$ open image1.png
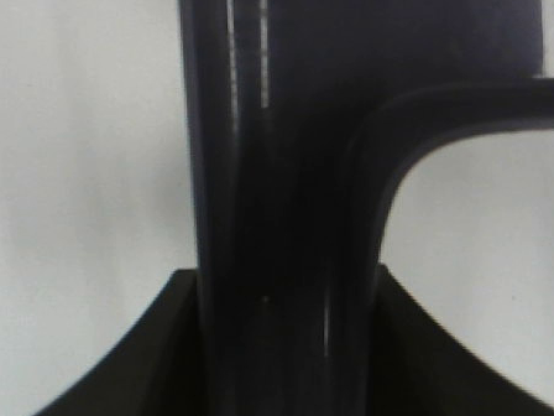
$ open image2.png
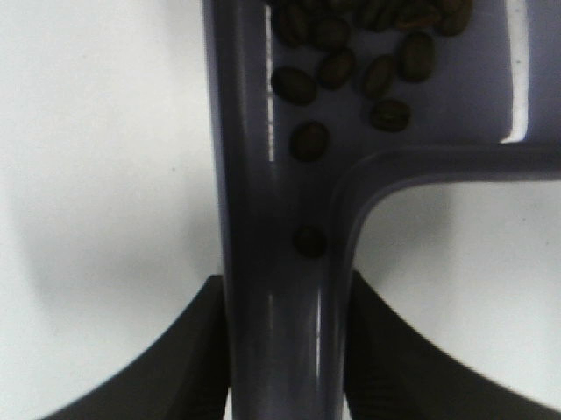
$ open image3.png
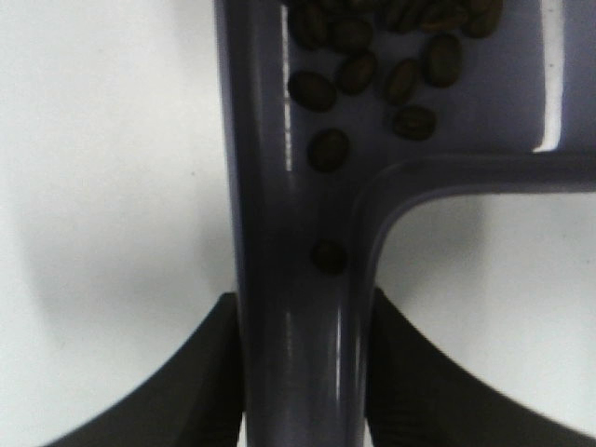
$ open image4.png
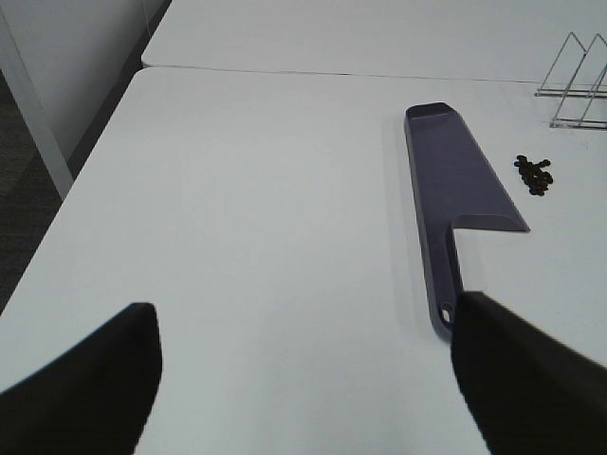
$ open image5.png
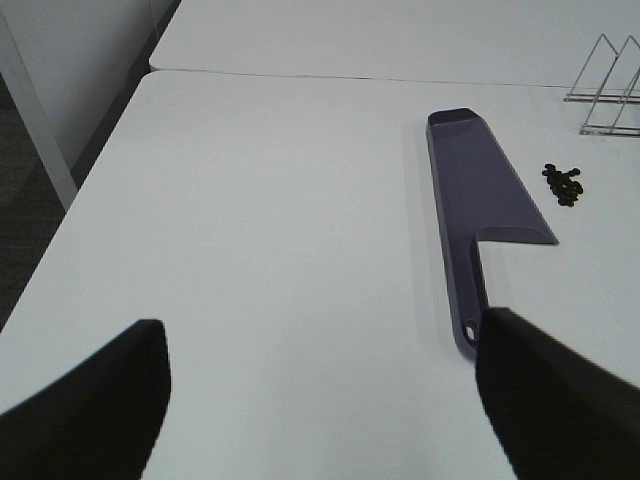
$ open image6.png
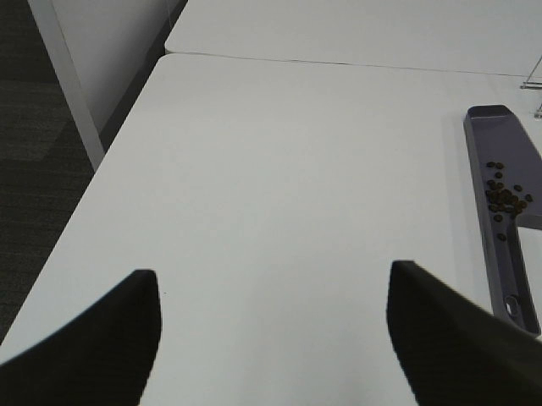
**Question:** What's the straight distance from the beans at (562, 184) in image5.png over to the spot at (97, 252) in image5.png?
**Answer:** 50.1 centimetres.

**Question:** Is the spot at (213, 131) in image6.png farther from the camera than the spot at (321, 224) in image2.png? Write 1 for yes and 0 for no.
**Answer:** 1

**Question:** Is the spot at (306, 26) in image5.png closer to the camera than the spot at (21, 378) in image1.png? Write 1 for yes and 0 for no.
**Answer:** 0

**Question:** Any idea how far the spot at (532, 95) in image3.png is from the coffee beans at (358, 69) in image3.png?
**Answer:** 4.7 centimetres.

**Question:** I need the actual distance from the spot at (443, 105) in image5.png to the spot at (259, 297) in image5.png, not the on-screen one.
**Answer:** 38.1 centimetres.

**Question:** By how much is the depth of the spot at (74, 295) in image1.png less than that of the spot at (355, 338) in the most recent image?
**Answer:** 19.2 centimetres.

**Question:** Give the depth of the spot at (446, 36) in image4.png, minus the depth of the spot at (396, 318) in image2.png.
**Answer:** 70.0 centimetres.

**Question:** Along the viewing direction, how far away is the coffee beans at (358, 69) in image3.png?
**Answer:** 11.6 centimetres.

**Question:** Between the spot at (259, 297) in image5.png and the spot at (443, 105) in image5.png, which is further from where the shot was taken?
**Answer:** The spot at (443, 105) in image5.png.

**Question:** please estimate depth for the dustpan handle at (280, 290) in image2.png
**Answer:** 13.6 centimetres.

